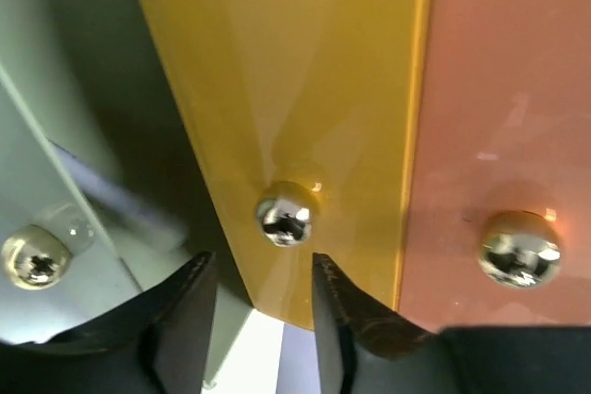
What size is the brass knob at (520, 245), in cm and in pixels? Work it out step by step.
Actual size ≈ 2.3 cm
Opposite edges: (520, 211), (520, 288)
Apparent size = 288 - 211 = 77 px
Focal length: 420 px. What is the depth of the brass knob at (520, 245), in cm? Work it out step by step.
Distance from the camera = focal length × actual size / apparent size = 420 × 2.3 / 77 = 12.5 cm
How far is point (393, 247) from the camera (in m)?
0.16
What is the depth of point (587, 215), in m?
0.12
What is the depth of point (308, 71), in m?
0.12
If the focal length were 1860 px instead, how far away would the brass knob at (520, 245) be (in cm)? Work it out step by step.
Distance from the camera = focal length × actual size / apparent size = 1860 × 2.3 / 77 = 55.6 cm
